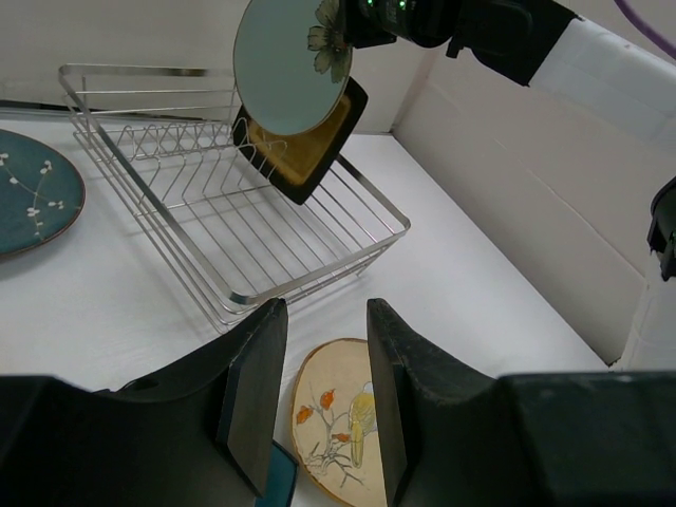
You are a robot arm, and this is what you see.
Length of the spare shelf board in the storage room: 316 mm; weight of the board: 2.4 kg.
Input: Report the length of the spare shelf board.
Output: The spare shelf board is 316 mm long.
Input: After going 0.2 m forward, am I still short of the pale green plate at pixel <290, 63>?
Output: yep
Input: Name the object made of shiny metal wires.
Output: A dish rack
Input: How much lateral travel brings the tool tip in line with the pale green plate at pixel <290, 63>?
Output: left by 0.050 m
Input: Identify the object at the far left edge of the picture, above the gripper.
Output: It is a dark teal plate with a floral branch design.
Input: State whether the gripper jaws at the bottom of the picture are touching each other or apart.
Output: The gripper jaws are apart.
